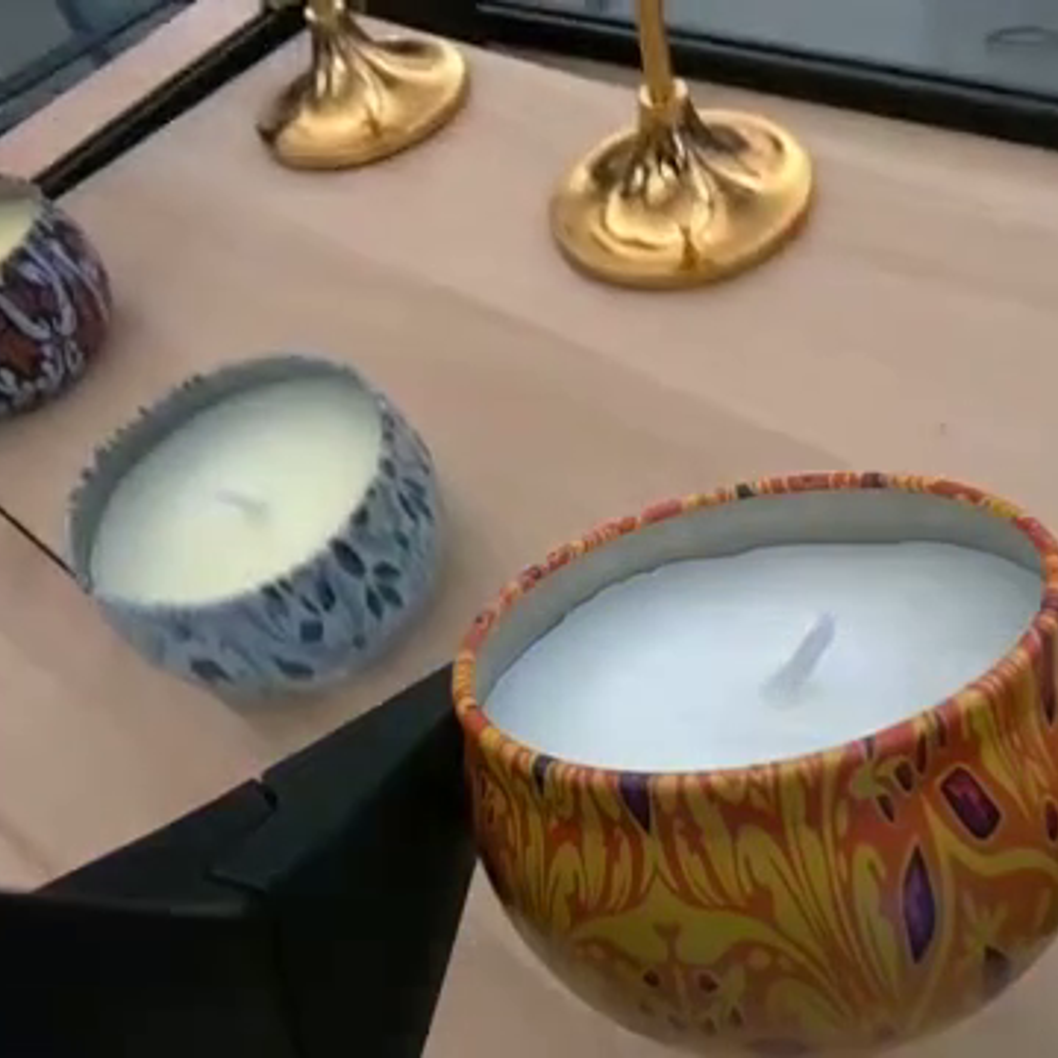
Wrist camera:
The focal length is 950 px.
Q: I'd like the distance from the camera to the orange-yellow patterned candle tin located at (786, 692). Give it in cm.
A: 8.9 centimetres or so.
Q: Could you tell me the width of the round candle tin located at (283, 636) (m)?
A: It measures about 0.057 metres.
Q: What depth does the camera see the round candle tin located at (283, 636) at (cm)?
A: 15.5 centimetres from the camera.
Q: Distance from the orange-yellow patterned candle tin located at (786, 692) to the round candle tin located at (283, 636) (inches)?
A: Close to 3.9 inches.
